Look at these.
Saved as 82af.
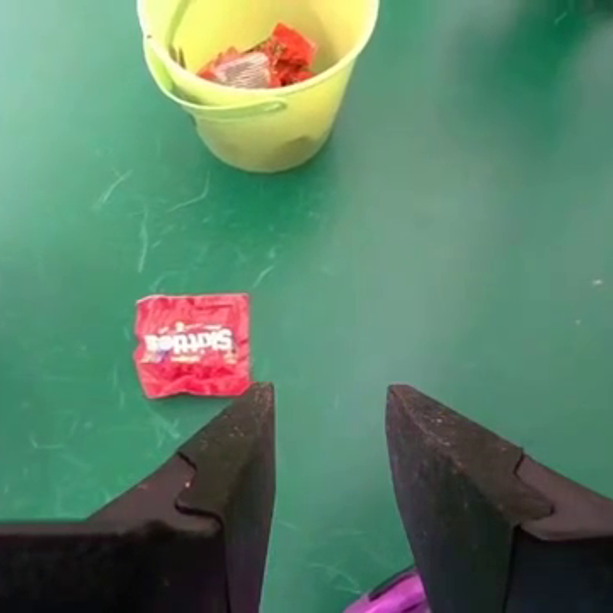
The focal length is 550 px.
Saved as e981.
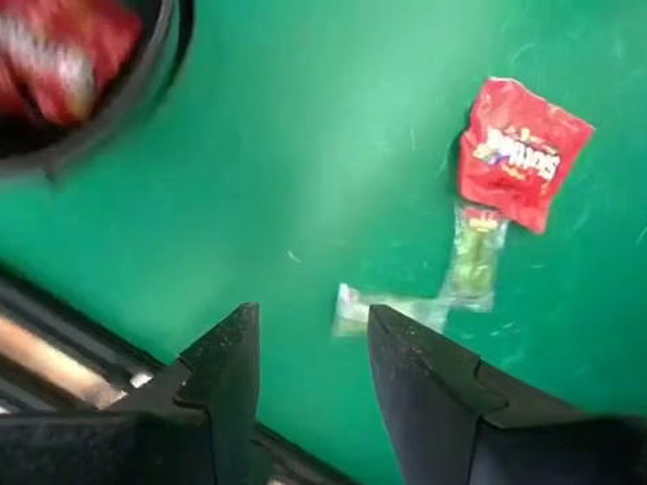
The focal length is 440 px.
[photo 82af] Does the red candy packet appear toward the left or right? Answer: left
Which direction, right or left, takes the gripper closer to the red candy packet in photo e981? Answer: right
